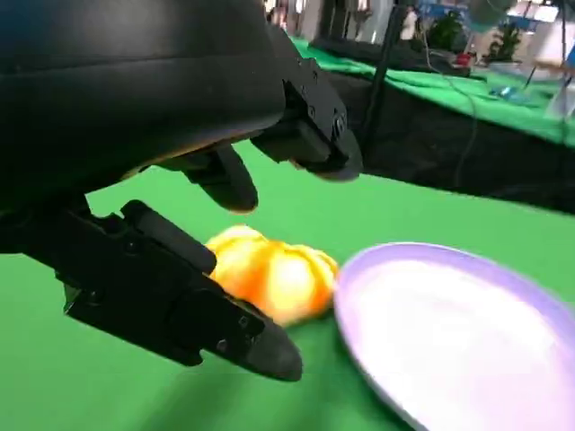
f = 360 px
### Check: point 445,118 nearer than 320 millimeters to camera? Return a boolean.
False

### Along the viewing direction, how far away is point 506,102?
801 millimeters.

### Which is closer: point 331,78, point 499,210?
Point 499,210.

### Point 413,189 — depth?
503 millimeters.

